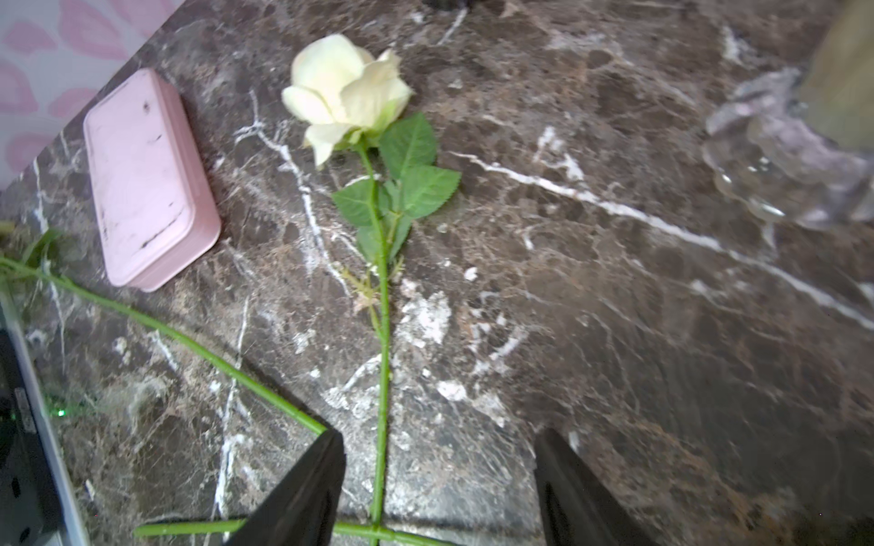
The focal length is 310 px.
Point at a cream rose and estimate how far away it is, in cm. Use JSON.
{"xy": [347, 93], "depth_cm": 19.9}
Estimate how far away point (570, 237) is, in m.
0.19
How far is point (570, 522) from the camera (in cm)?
7.3
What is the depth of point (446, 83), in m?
0.25
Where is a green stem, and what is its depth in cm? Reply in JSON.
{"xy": [92, 296], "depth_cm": 27.0}
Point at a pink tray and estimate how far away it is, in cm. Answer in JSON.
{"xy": [159, 224], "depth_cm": 23.6}
